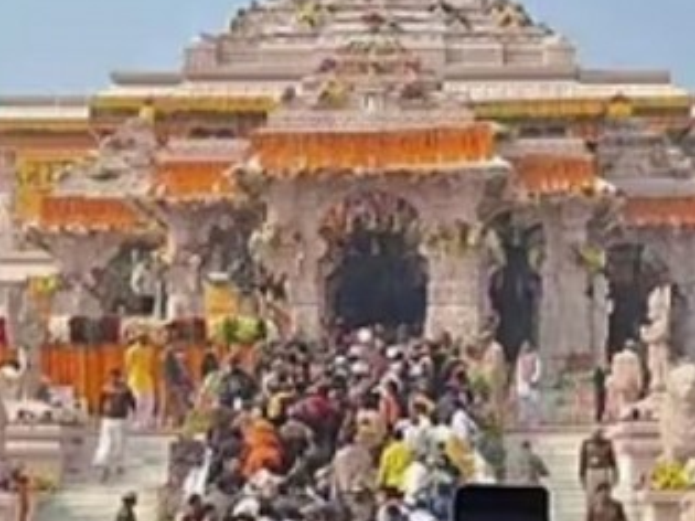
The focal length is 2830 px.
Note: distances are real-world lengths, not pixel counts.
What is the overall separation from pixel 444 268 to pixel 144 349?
6670 mm

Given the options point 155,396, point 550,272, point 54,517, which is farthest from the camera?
point 550,272

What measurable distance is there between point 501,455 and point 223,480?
201 inches

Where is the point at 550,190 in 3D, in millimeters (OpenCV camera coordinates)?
(3195, -1094, 44563)

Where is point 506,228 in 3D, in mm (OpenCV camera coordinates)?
(2556, -515, 45559)

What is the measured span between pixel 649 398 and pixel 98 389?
9.48 metres

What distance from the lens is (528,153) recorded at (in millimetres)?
45325

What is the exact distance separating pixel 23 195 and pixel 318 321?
13608 mm

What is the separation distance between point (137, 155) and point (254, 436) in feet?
75.9

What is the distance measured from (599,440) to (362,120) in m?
14.8

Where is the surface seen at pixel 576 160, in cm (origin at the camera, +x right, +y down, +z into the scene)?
(364, -159, 4494)

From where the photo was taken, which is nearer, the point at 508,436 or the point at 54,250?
the point at 508,436

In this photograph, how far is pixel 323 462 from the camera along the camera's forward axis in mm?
26772

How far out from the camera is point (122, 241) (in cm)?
4923

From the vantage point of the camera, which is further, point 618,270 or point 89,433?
point 618,270

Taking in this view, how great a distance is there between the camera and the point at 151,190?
46393mm

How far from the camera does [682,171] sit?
157ft

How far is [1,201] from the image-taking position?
183 ft

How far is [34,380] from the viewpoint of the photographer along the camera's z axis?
37.4 metres

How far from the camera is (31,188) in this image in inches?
2168

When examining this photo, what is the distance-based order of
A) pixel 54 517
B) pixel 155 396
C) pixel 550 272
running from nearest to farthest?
pixel 54 517 → pixel 155 396 → pixel 550 272

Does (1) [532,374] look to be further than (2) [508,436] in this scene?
Yes

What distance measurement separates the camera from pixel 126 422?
34.4 m
